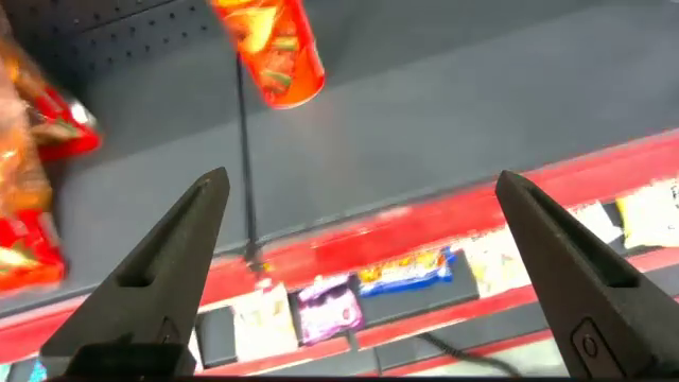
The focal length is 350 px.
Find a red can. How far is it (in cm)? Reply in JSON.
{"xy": [271, 48], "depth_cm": 28.4}
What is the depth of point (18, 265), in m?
0.292
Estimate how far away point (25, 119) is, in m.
0.342
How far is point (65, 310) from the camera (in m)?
0.285
